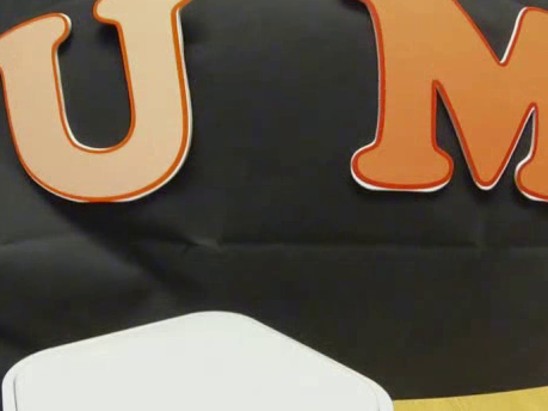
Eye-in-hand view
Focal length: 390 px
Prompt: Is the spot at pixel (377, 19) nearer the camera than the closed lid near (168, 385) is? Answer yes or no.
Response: no

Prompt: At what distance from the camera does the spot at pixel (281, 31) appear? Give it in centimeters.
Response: Around 39.9 centimeters.

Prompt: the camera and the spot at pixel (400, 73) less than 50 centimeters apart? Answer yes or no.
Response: yes

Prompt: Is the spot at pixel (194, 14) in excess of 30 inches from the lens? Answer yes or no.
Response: no

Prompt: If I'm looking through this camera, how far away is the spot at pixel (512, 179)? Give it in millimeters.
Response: I'd estimate 410 millimeters.

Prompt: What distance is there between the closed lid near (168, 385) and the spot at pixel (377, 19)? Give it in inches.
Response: ~17.9 inches

